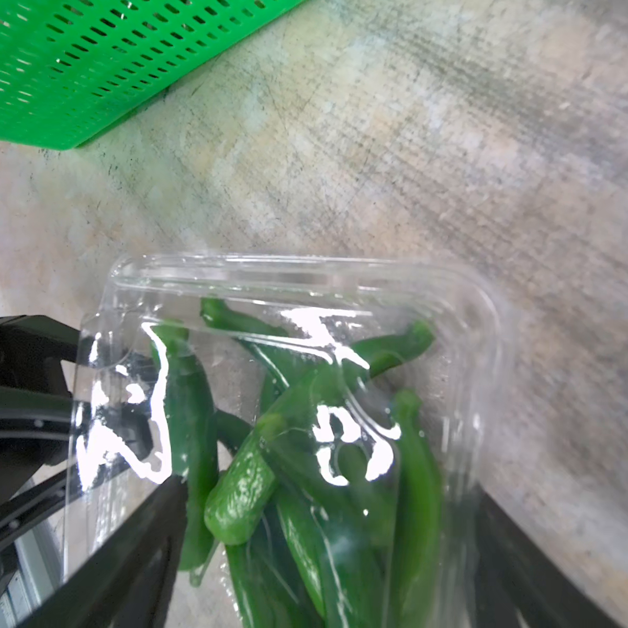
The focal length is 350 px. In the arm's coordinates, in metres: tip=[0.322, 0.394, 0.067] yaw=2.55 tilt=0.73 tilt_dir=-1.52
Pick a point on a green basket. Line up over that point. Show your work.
Green basket: at (30, 70)
Going straight down, the gripper lands at: (381, 448)
Error right in the picture ≈ -0.143 m
Error up in the picture ≈ 0.154 m
Picture right, in the arm's axes = (cos(yaw), sin(yaw)) = (cos(2.55), sin(2.55)) = (-0.830, 0.558)
Picture up, in the arm's axes = (-sin(yaw), cos(yaw)) = (-0.558, -0.830)
Move = error right * picture right + error up * picture up = -0.143 * (-0.830, 0.558) + 0.154 * (-0.558, -0.830) = (0.033, -0.208) m
New position = tip + move = (0.322, 0.394) + (0.033, -0.208) = (0.355, 0.186) m
Distance to move = sqrt(0.033^2 + (-0.208)^2) = 0.211 m
Already lined up (within 0.02 m)? 0.211 >= 0.02, so no
